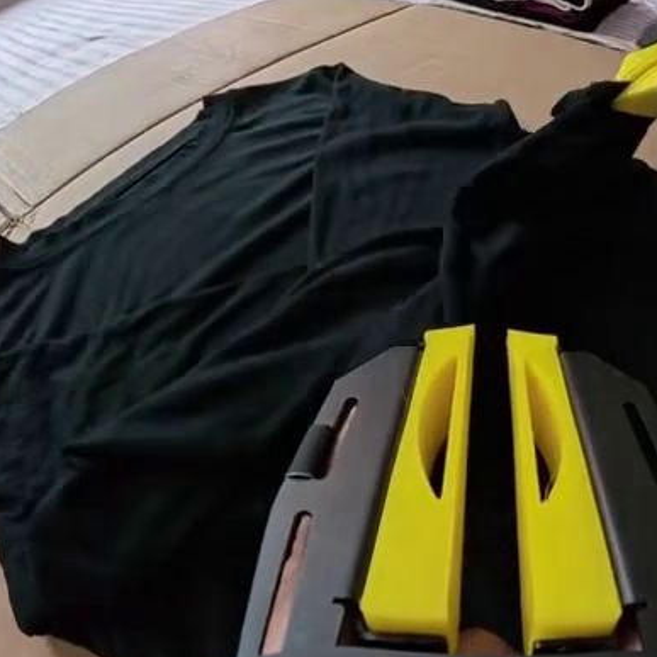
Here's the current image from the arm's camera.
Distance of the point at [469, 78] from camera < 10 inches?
no
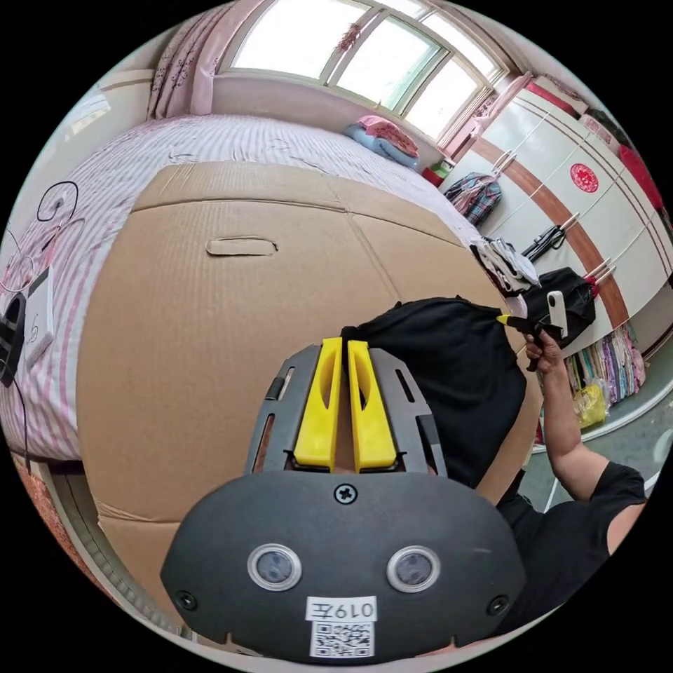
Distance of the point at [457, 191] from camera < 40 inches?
no
